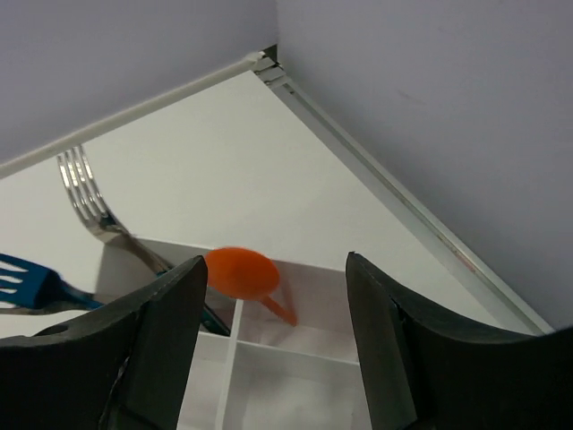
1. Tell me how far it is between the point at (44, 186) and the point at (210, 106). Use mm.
227mm
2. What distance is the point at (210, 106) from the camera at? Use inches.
19.0in
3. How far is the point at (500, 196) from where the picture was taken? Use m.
0.332m
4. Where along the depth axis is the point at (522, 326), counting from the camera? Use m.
0.327m
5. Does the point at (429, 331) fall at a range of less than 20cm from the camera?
yes
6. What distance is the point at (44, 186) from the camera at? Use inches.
16.3in
